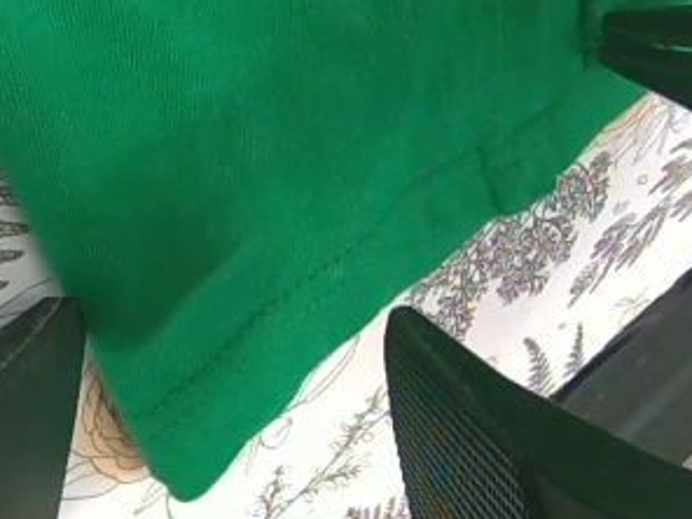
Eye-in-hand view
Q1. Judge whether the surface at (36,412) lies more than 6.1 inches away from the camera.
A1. No

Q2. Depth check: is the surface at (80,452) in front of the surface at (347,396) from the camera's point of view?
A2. Yes

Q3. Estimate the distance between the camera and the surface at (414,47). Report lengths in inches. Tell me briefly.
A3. 6.7 inches, roughly.

